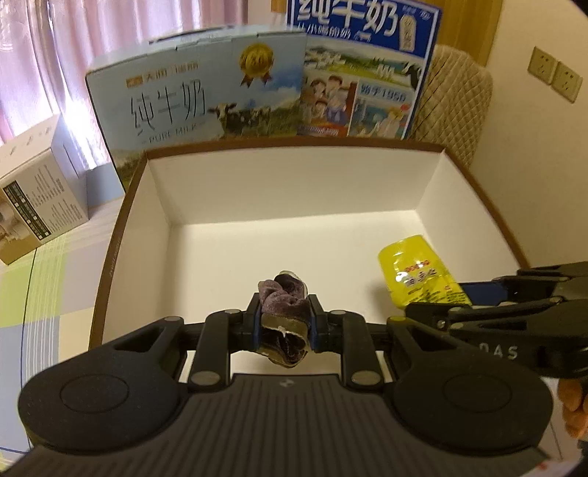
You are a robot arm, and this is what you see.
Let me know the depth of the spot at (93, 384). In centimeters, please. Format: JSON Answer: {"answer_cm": 4.7}
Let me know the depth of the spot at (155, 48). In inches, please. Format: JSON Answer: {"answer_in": 8.8}
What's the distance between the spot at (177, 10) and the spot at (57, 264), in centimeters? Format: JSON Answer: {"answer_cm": 107.6}
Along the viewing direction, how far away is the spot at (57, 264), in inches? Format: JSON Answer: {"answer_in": 10.6}
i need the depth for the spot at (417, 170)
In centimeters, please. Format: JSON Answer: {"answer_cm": 30.0}
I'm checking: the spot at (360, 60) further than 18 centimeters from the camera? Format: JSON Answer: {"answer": true}
